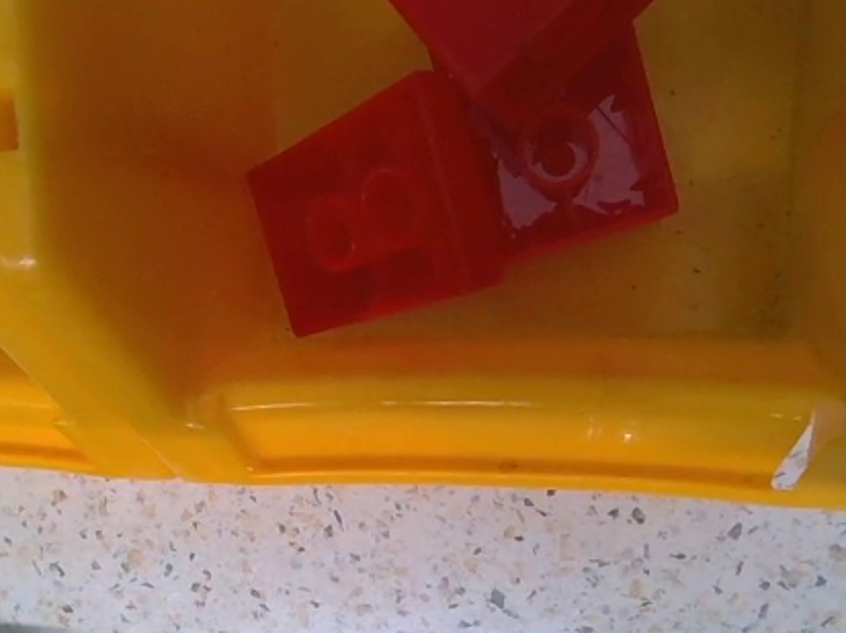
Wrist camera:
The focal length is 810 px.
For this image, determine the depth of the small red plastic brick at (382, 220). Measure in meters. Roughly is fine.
0.13
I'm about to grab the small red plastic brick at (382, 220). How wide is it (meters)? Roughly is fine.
0.03
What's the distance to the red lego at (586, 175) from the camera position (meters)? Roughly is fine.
0.13
